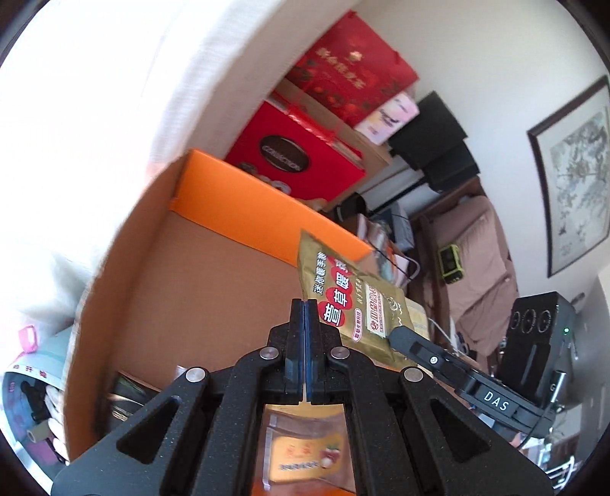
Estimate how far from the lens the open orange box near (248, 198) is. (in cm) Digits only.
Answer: 21.8
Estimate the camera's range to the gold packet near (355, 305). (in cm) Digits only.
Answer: 15.6
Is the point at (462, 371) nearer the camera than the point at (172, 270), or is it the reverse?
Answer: point at (462, 371)
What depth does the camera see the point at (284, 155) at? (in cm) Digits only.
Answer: 45.3
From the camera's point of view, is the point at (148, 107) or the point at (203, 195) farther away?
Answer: point at (203, 195)
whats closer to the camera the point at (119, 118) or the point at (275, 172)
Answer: point at (119, 118)
